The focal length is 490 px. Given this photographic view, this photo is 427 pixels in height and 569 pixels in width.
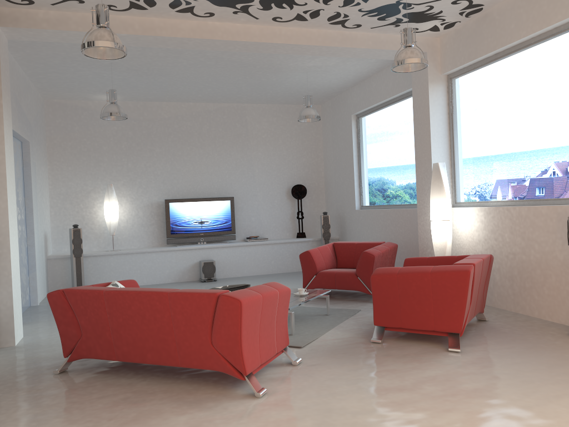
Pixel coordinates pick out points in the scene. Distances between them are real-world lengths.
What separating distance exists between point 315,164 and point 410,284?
21.3 feet

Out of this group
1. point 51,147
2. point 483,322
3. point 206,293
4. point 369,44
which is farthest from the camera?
point 51,147

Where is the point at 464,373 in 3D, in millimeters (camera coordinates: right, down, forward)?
(1345, 1200, 3688)

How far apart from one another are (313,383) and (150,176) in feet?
22.8

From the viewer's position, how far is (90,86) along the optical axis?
328 inches

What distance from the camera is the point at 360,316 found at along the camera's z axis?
225 inches

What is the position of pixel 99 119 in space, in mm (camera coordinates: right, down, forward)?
(-3533, -1795, 9393)

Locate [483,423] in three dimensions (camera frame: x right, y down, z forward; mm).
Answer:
(1154, 1218, 2862)

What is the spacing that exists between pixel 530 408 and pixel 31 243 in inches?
274

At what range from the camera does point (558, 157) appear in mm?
5084

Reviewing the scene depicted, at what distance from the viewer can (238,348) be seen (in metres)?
3.42

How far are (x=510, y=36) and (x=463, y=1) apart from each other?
2.13 ft

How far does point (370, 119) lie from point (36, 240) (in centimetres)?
594

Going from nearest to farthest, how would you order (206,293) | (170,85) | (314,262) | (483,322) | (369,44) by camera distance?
(206,293)
(483,322)
(369,44)
(314,262)
(170,85)

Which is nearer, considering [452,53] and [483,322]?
[483,322]

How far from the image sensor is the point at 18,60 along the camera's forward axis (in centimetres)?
681

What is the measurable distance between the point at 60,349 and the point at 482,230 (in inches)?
194

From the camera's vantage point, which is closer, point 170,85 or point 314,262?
point 314,262

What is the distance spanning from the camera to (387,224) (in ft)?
27.1

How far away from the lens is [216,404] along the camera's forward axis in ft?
10.9

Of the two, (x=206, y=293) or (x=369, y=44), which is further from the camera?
(x=369, y=44)

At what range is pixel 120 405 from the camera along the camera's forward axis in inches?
134

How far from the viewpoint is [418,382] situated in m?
3.56
